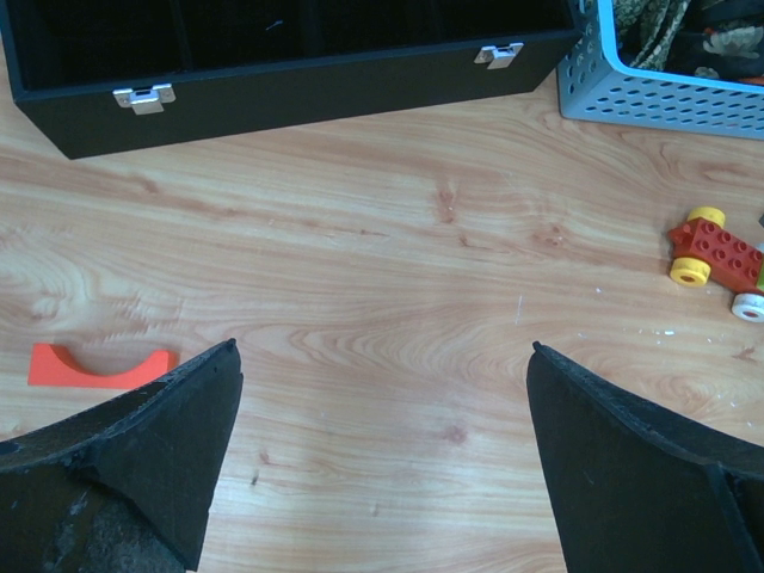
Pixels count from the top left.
Scanning the image like a line of Arabic text, which would you come to first, the red block located at (704, 244) or the orange arch brick located at (54, 370)? Answer: the red block
In a swap of the red block located at (704, 244) and the orange arch brick located at (54, 370), is the orange arch brick located at (54, 370)'s trip across the image toward the left or right? Answer: right
